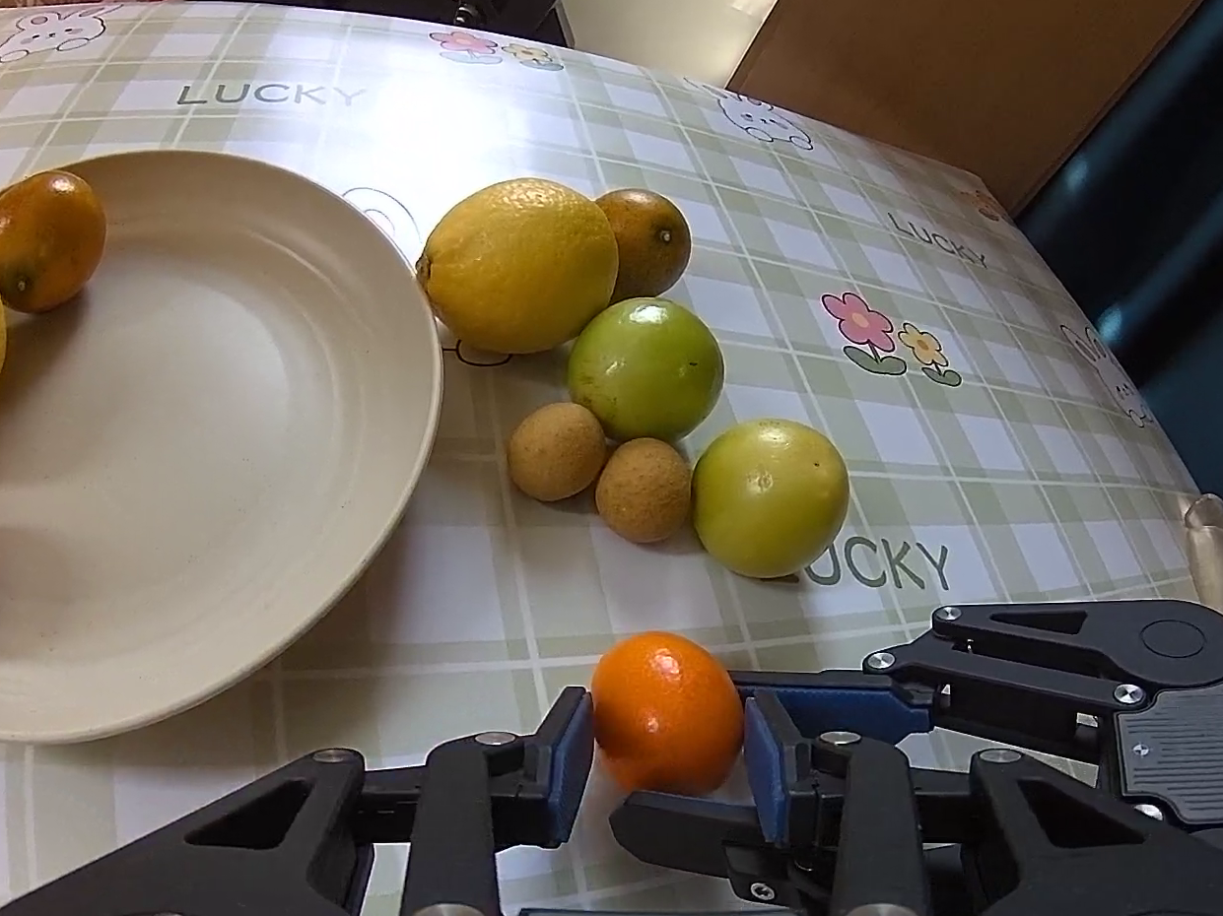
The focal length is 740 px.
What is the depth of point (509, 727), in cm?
17.1
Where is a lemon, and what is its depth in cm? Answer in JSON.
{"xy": [517, 264], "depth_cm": 19.2}
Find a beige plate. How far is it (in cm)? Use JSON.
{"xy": [205, 442], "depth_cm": 16.7}
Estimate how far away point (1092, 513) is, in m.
0.34
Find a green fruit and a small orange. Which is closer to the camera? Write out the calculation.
Green fruit: pixel (643, 366), depth ≈ 20.1 cm
Small orange: pixel (665, 704), depth ≈ 15.1 cm
Depths: 15.1 < 20.1
Closer to the camera: small orange
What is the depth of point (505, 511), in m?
0.20
